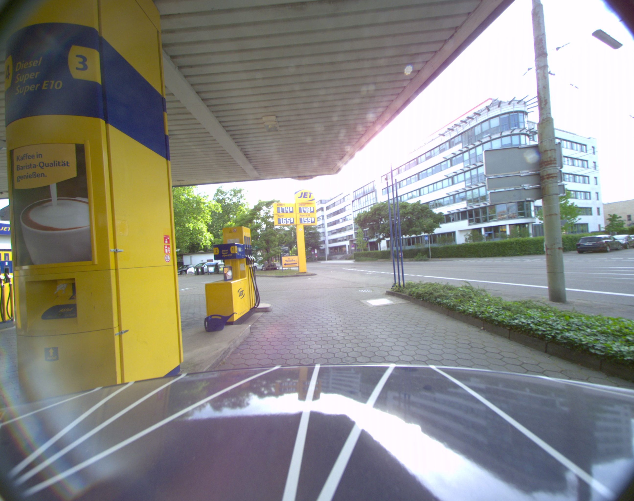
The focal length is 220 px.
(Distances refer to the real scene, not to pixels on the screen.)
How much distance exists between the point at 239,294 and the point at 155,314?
2.76 m

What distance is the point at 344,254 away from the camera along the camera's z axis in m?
64.2

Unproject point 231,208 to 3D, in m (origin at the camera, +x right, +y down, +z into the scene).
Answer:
(-22.14, -11.48, 56.98)

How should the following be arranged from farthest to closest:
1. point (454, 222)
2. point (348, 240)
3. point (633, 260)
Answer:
point (348, 240) > point (454, 222) > point (633, 260)

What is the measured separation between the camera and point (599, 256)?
1832 cm

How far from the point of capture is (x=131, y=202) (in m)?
2.24

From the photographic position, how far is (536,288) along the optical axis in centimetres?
888

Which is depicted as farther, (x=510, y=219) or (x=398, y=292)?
(x=510, y=219)

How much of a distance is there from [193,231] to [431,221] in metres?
34.6

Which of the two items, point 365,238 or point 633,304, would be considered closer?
point 633,304

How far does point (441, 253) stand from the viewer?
31225 millimetres

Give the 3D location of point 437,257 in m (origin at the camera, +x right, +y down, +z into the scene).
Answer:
(17.18, 0.67, 31.95)

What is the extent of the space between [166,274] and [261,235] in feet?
74.7

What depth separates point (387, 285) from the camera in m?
11.7

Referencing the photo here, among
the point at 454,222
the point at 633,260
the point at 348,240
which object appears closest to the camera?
the point at 633,260

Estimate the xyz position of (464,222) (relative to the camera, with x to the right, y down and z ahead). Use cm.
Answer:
(2360, -499, 3600)

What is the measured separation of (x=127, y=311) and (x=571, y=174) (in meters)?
64.0

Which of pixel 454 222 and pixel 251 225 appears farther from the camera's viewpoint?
pixel 454 222

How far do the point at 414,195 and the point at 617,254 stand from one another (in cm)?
2918

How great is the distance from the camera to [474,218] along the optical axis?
34394mm

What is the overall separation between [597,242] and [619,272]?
15.0 meters

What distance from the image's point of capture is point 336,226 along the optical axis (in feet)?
253

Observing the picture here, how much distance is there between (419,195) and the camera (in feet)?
144
